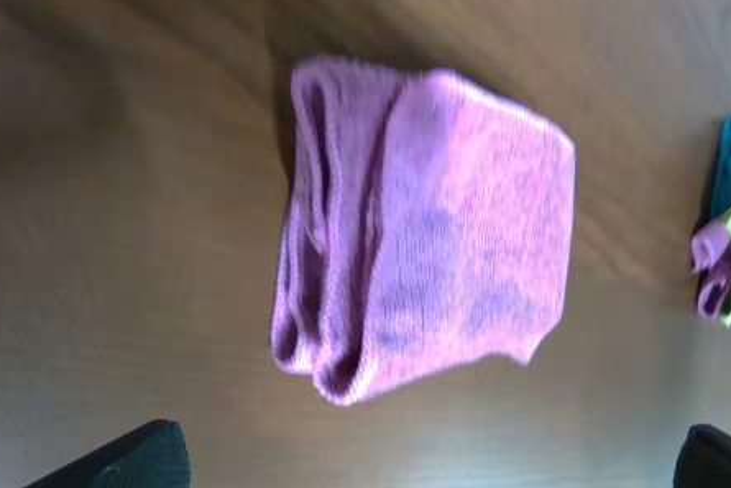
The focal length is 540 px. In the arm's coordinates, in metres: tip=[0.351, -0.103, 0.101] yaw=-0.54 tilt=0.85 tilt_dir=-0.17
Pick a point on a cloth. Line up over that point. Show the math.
Cloth: at (427, 227)
Spot straight below the gripper: (173, 320)
Offset right in the picture ≈ 0.074 m
Offset up in the picture ≈ 0.028 m
Picture right, in the arm's axes = (cos(yaw), sin(yaw)) = (cos(-0.54), sin(-0.54)) = (0.858, -0.514)
Picture up, in the arm's axes = (-sin(yaw), cos(yaw)) = (0.514, 0.858)
Move = offset right · picture right + offset up · picture up = 0.074 · (0.858, -0.514) + 0.028 · (0.514, 0.858) = (0.078, -0.014) m
Target = tip + move = (0.351, -0.103) + (0.078, -0.014) = (0.429, -0.117) m
Length of the move = √(0.078² + (-0.014)²) = 0.079 m
Lined up already (within 0.02 m)? 0.079 ≥ 0.02, so no
